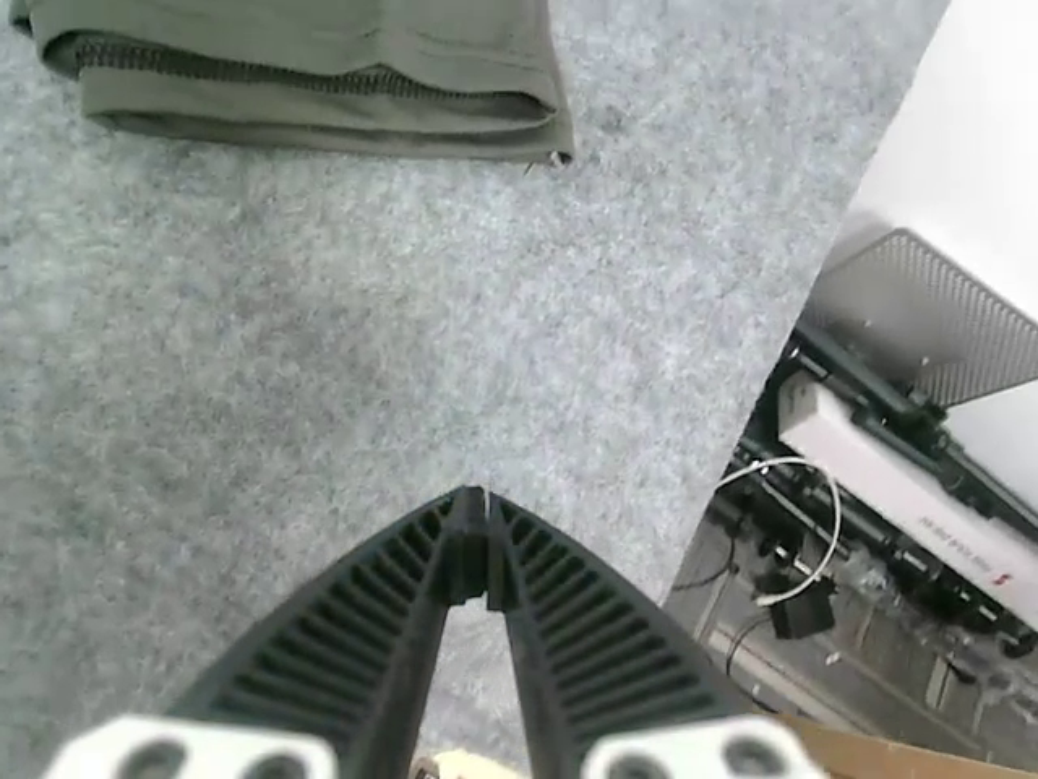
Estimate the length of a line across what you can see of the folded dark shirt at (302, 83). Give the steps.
Actual size ≈ 14.0 cm
Endpoints: (78, 83), (561, 83)
Size in pixels = 561 - 78 = 483 px
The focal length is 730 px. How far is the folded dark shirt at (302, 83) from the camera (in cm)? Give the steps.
Distance = focal length * actual size / size in pixels = 730 * 14.0 / 483 = 21.2 cm
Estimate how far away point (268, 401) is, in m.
0.205
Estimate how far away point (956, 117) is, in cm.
52.3
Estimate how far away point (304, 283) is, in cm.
21.6
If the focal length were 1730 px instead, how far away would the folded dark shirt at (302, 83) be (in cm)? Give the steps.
Distance = focal length * actual size / size in pixels = 1730 * 14.0 / 483 = 50.1 cm
